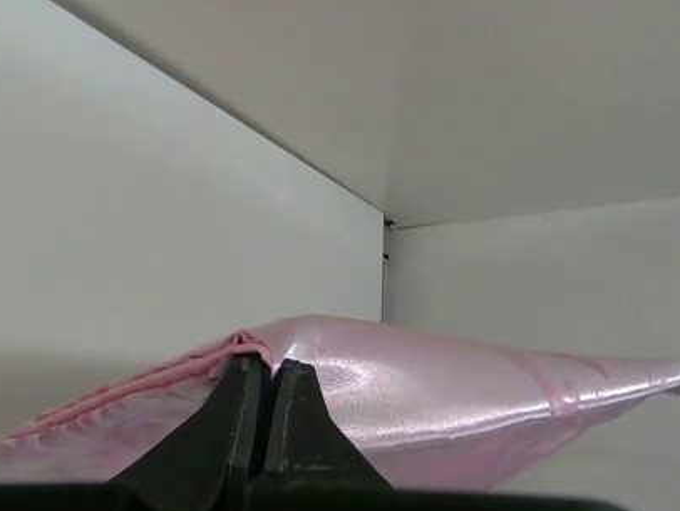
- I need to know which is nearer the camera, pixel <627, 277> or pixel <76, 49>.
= pixel <76, 49>
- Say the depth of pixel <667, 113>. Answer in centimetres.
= 72.2
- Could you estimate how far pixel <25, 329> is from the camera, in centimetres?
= 52.8
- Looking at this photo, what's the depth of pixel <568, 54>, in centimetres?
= 63.4
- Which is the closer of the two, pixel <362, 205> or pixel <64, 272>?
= pixel <64, 272>
